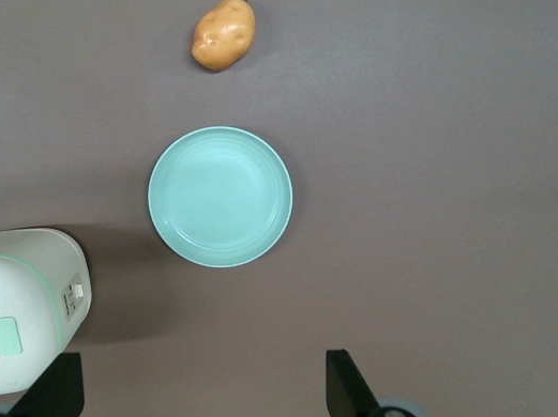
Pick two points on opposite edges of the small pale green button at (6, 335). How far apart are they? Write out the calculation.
Real size ≈ 4.4 cm
Endpoints: (2, 317), (11, 355)
Size in the image = √((11 - 2)² + (355 - 317)²) = 39 px
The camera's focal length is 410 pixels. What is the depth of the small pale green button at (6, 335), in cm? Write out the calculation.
Distance from the camera = focal length · real size / size in the image = 410 · 4.4 / 39 = 46.3 cm
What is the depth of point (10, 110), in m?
0.57
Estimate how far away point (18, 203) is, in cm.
59.6
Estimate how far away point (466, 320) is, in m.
0.64
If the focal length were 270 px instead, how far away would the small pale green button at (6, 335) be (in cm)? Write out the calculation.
Distance from the camera = focal length · real size / size in the image = 270 · 4.4 / 39 = 30.5 cm
